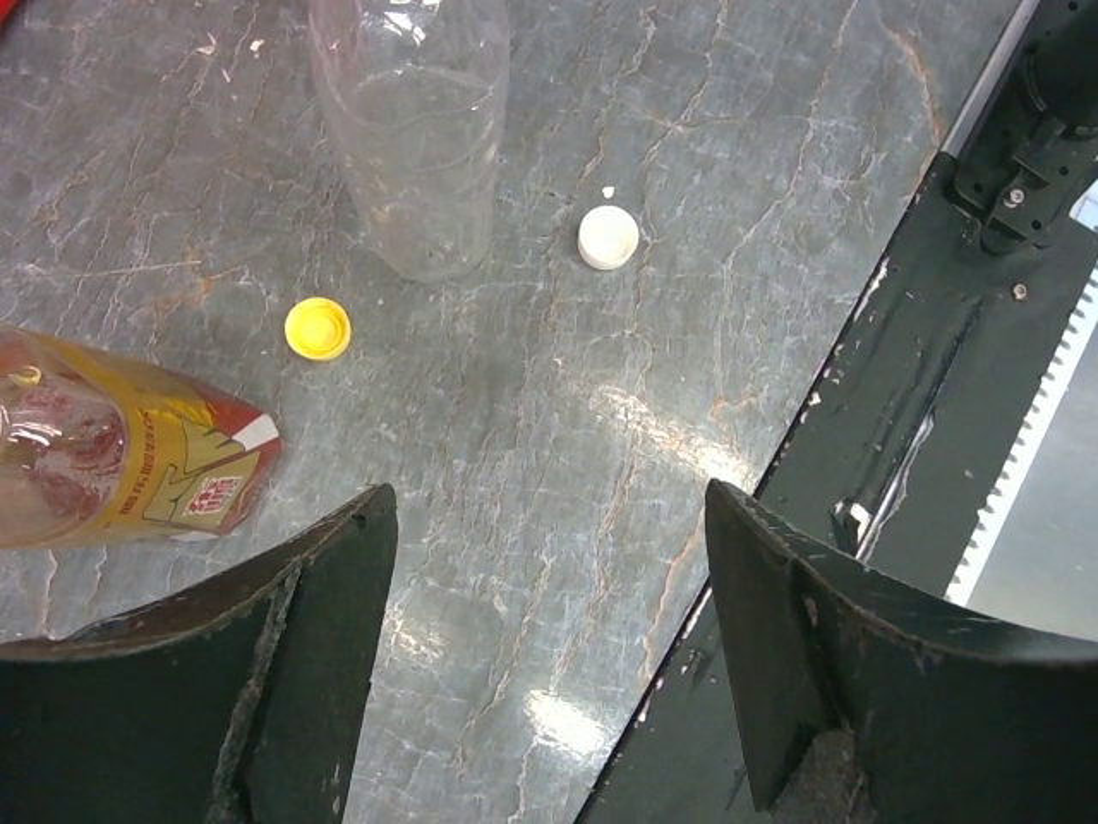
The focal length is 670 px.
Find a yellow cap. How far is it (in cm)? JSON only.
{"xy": [318, 325], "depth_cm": 33.3}
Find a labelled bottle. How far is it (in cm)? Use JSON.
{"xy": [409, 72], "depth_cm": 18.9}
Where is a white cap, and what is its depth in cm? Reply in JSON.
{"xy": [608, 227], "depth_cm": 35.0}
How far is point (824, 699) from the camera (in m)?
0.08
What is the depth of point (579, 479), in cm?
34.5
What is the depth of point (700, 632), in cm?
34.2
